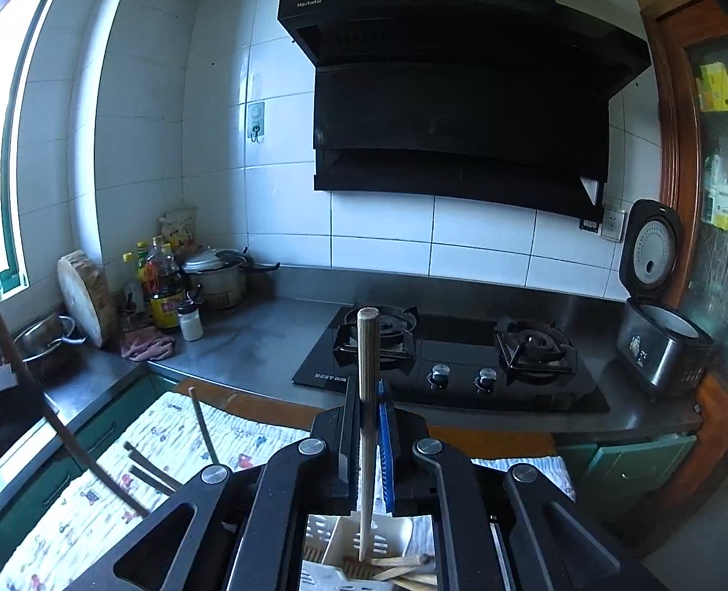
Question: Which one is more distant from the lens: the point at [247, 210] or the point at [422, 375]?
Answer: The point at [247, 210].

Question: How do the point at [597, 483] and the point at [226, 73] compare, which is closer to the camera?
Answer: The point at [597, 483].

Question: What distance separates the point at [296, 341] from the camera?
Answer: 32.4 in.

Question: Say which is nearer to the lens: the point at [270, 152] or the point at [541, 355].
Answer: The point at [541, 355].

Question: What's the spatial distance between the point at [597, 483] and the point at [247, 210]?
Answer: 54.2 in.

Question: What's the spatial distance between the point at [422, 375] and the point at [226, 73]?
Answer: 49.0 in.

